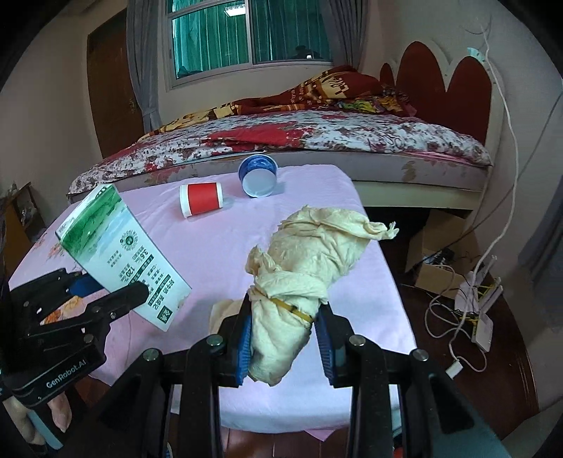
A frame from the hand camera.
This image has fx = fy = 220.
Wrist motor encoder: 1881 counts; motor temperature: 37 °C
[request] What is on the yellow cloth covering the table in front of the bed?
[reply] The table covering is pale lilac-white, not yellow.
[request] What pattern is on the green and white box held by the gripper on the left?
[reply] It has rows of small repeated marks on a white face, with green on its side and edges.
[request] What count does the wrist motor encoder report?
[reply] The wrist motor encoder reports 1881 counts.
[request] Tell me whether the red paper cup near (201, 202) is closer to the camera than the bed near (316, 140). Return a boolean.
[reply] True
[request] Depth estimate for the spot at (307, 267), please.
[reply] About 10.0 cm
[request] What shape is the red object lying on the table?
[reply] cylindrical
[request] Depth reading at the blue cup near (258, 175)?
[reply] About 39.7 cm
